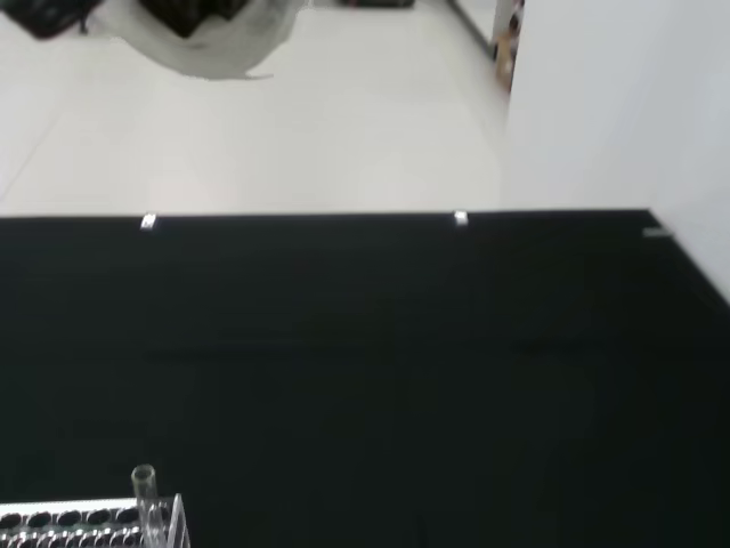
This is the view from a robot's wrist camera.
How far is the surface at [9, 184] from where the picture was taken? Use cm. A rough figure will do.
228
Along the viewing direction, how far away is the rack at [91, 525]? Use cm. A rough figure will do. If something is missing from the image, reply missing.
60
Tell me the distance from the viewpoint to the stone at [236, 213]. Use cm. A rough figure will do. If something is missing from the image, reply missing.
missing
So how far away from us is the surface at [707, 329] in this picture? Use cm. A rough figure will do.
92
